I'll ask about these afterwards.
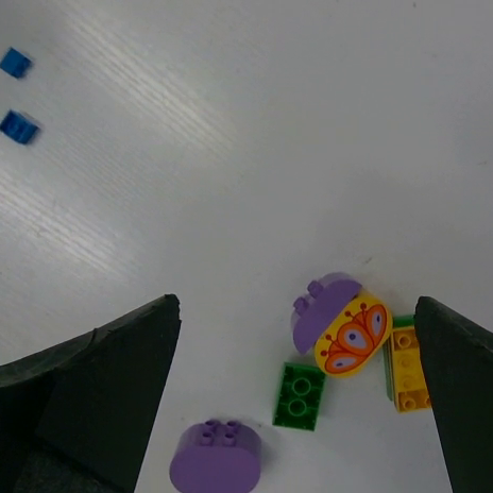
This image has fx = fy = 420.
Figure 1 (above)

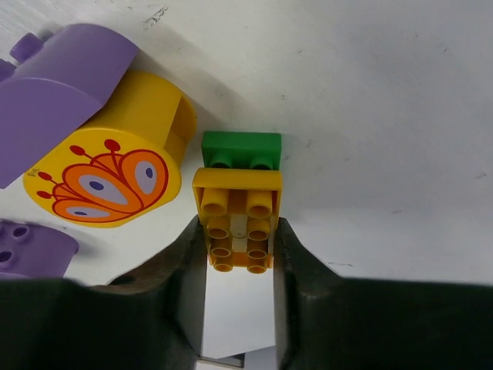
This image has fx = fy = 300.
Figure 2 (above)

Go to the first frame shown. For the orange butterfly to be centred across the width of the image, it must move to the left.
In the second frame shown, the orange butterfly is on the left.
